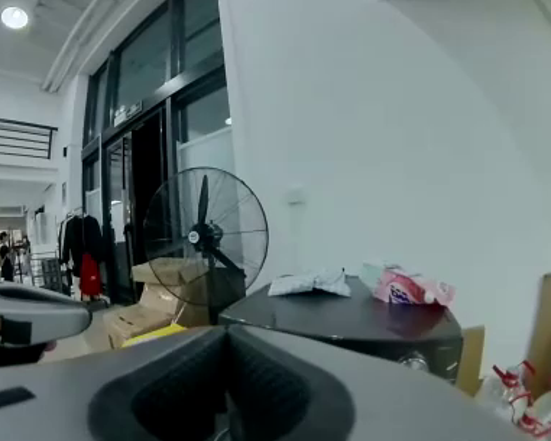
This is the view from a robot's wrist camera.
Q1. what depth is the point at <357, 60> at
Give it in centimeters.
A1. 110.1 centimeters

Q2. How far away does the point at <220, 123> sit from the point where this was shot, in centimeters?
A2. 193.3 centimeters

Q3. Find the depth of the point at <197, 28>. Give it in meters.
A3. 2.096 meters

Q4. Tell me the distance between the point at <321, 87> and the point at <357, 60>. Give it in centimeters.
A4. 27.0 centimeters

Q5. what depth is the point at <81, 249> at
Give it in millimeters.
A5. 2260 millimeters

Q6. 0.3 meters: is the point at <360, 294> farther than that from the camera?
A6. yes

